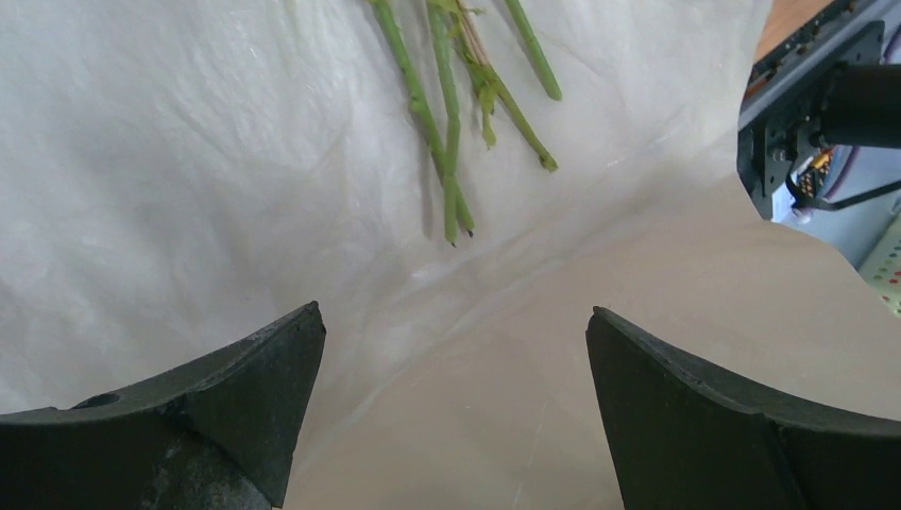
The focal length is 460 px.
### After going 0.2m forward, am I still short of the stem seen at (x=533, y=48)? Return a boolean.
false

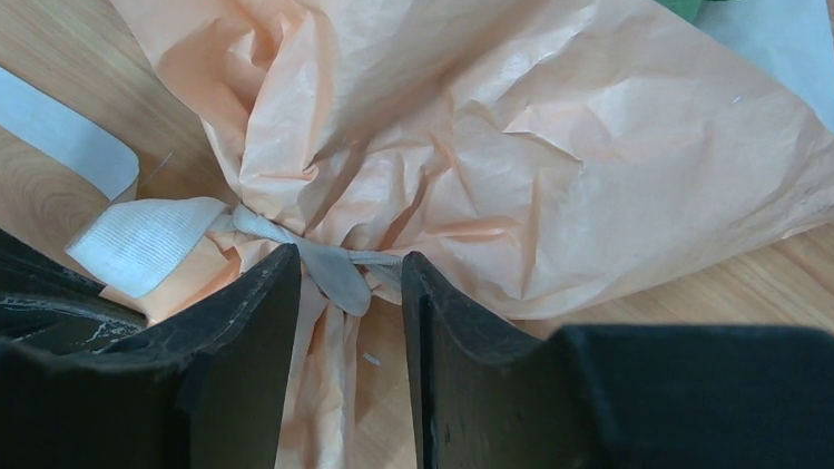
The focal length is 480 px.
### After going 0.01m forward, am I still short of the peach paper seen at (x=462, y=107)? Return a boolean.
true

